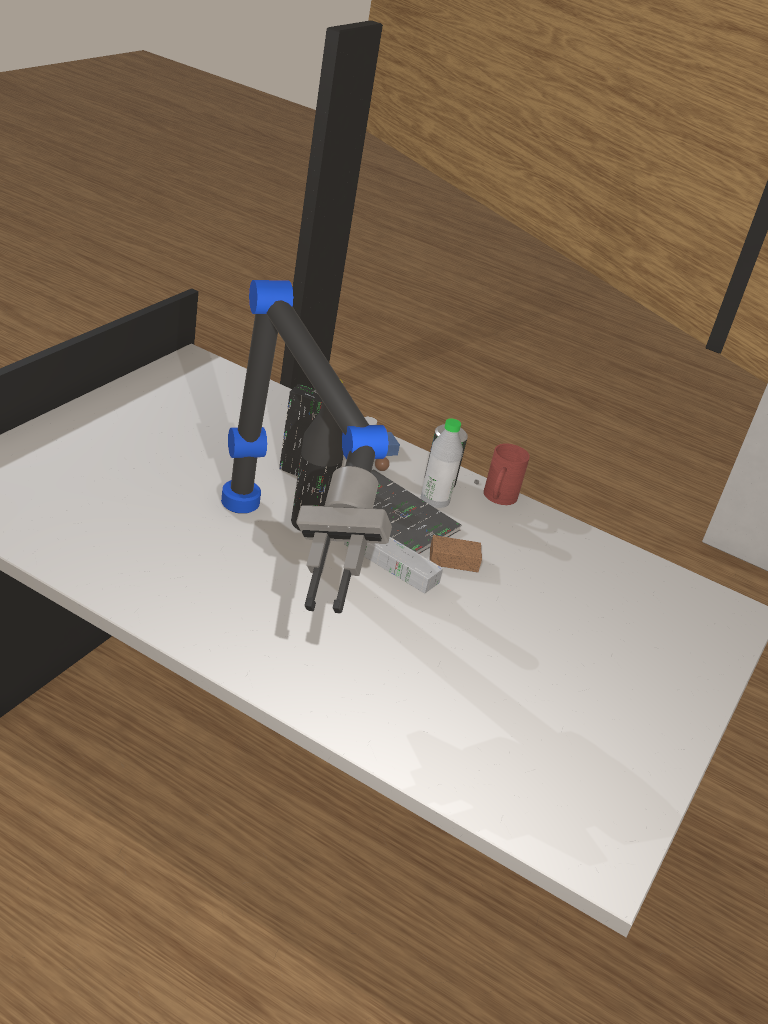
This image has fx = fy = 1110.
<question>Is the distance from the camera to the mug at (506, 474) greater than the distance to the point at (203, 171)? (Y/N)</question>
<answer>N</answer>
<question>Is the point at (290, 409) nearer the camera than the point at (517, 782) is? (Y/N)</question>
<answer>N</answer>
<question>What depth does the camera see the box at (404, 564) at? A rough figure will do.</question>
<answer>roughly 2.0 m</answer>
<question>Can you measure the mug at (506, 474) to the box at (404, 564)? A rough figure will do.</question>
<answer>roughly 0.4 m</answer>
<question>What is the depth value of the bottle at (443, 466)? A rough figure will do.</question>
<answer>roughly 2.1 m</answer>
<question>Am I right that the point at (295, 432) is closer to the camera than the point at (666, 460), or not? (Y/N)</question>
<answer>Y</answer>
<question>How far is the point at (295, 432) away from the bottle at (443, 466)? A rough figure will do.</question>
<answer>roughly 0.3 m</answer>
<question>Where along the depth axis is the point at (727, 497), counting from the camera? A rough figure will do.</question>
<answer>roughly 3.5 m</answer>
